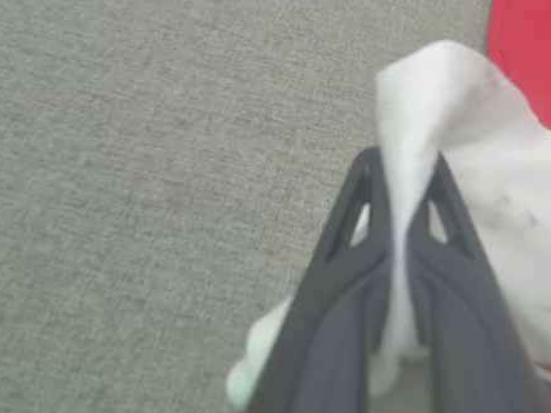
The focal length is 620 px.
Prompt: What's the distance to the spot at x=65, y=328 from the camera position? Measure in inches. Round it.
Response: around 7 in

Prompt: Could you tell me how far apart the spot at x=181, y=275 and the spot at x=31, y=34 really are? Measure in inches. Round it.
Response: around 4 in

Prompt: How far does the spot at x=43, y=64 lie from the point of view of this shot? Measure in inches. Round it.
Response: around 8 in

Prompt: Determine the distance from the spot at x=43, y=64 to the spot at x=65, y=328. Measure in inches. Round it.
Response: around 4 in

